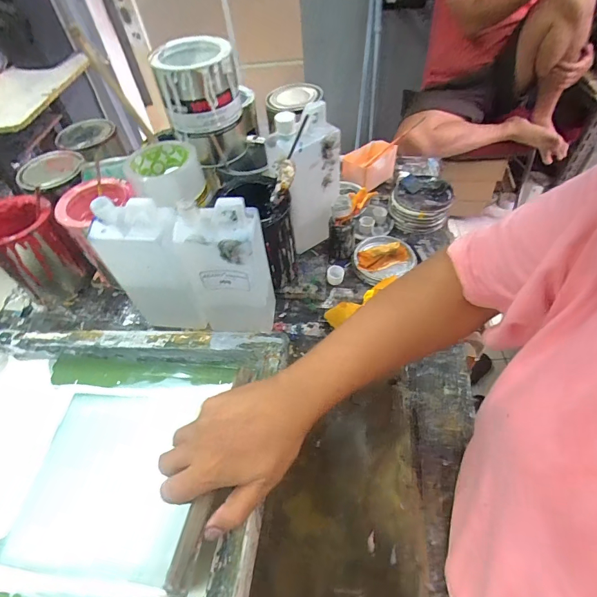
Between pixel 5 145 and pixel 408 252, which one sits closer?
pixel 408 252

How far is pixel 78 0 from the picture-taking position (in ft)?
5.06

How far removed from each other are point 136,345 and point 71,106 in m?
1.61

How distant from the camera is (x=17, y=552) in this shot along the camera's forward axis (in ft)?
1.29

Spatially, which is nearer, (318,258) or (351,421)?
(351,421)

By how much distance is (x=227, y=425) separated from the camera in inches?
13.00

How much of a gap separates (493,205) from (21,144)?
210.3cm

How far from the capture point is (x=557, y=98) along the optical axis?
1.49 m

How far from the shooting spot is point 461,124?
1.41m

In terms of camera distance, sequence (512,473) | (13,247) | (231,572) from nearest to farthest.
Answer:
1. (512,473)
2. (231,572)
3. (13,247)

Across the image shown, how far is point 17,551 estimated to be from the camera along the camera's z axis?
395 millimetres

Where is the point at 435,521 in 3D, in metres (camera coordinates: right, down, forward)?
(0.147, 0.241, 0.407)

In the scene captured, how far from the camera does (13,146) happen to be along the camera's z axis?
1.40 meters

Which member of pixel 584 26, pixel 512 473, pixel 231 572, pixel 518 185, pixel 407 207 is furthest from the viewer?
pixel 518 185

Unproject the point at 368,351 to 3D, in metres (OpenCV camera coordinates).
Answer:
(0.066, 0.049, 0.355)

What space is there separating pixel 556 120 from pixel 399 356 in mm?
1768

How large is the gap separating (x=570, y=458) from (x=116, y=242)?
46.0 cm

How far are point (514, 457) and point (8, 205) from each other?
713 mm

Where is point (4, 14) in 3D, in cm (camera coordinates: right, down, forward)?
(-107.9, -104.1, 137.4)

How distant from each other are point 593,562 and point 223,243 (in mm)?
387

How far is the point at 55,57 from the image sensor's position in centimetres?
153.4

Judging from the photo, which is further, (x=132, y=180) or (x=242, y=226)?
(x=132, y=180)

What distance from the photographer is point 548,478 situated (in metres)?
0.23
